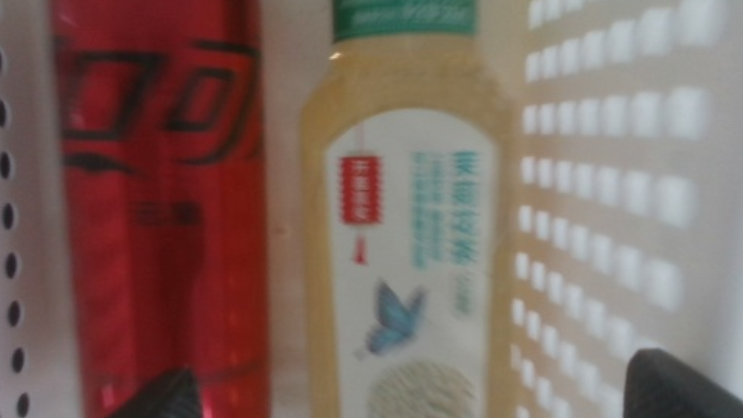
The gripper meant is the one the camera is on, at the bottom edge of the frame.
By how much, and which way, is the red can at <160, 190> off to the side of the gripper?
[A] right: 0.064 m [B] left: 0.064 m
B
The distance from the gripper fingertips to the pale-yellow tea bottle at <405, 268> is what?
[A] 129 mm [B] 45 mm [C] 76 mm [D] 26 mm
C
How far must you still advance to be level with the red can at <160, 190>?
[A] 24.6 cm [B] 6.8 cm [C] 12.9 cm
B
